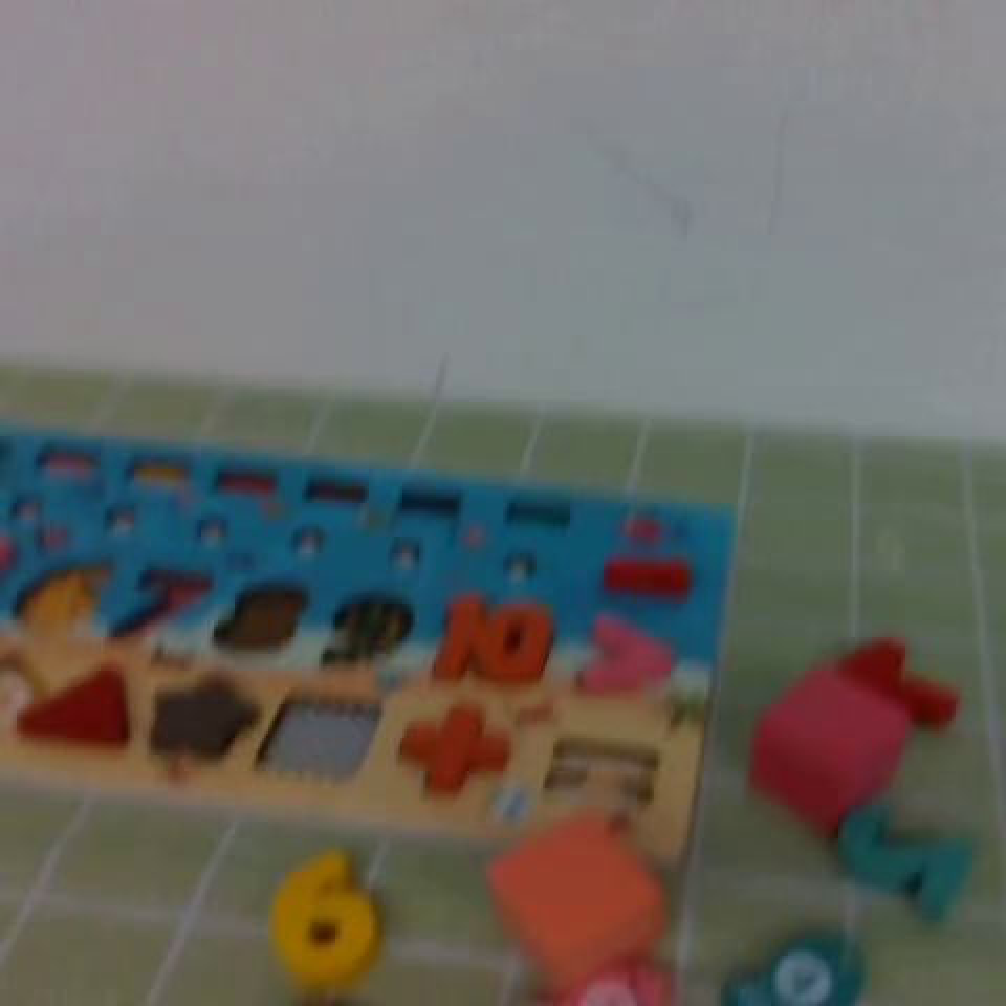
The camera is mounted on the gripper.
> I want to know how far the orange cube at (x=579, y=900) is from the camera. Reply in plain English.
Maybe 35.0 cm.
> Estimate the orange cube at (x=579, y=900)'s real width, not how big it looks in the image. Reply in plain English.
My estimate is 3.9 cm.
> Tell me how far it is between the board at (x=369, y=608) and the orange cube at (x=579, y=900). Reply in plain English.
Estimated: 17.6 cm.
